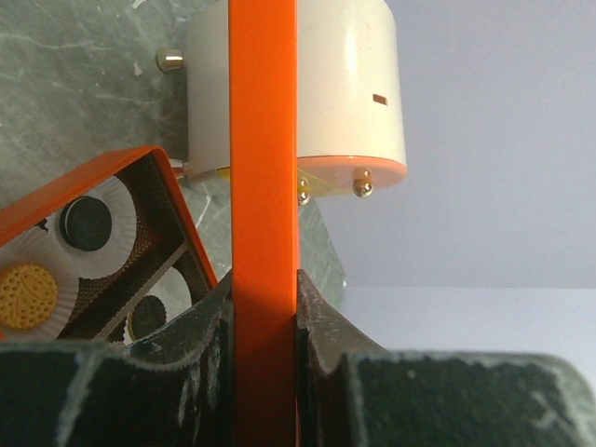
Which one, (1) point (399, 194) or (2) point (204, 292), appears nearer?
(2) point (204, 292)

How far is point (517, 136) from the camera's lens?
0.694 m

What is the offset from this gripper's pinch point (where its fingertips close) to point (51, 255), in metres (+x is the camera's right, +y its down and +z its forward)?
(-0.176, 0.006, 0.147)

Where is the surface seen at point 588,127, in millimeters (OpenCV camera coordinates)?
(466, -155, 651)

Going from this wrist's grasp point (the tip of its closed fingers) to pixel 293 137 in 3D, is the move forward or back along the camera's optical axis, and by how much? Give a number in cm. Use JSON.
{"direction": "back", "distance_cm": 5.2}

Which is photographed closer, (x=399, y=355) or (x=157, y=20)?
(x=399, y=355)

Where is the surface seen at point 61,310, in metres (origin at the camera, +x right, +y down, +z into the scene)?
(-0.183, 0.068, 0.305)

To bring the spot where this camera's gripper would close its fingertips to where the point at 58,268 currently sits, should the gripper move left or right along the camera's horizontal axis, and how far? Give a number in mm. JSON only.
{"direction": "left", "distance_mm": 175}

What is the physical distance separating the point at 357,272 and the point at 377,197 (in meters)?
0.299

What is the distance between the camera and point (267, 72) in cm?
9.6

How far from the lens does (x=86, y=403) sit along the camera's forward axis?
0.031 metres

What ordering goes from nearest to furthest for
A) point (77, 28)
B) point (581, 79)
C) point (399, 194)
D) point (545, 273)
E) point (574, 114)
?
point (77, 28), point (581, 79), point (574, 114), point (399, 194), point (545, 273)

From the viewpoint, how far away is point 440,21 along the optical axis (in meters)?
0.583

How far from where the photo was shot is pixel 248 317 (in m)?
0.100

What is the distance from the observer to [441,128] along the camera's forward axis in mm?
715

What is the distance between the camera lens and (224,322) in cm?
9.3

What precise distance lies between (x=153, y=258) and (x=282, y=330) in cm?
32.8

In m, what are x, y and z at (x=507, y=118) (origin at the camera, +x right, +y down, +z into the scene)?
(0.348, -0.174, 0.674)

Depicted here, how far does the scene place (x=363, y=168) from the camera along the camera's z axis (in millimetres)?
372

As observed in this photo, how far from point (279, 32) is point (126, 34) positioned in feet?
1.256

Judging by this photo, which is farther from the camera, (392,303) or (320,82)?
(392,303)

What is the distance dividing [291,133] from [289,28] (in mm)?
25

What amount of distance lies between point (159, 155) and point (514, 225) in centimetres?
76.0

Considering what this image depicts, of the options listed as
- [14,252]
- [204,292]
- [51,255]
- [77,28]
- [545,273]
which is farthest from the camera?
[545,273]

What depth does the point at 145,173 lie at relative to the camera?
37.5cm

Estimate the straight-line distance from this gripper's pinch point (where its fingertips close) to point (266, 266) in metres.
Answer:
0.050

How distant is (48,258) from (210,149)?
0.545ft
